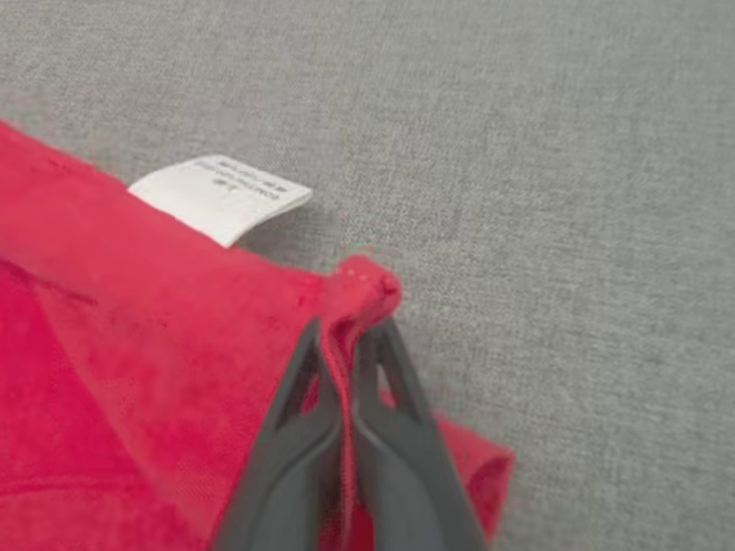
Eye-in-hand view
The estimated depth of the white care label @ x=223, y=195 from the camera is six inches.
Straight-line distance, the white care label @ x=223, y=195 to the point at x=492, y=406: three inches.
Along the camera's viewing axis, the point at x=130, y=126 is seven inches out.
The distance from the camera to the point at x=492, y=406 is five inches.
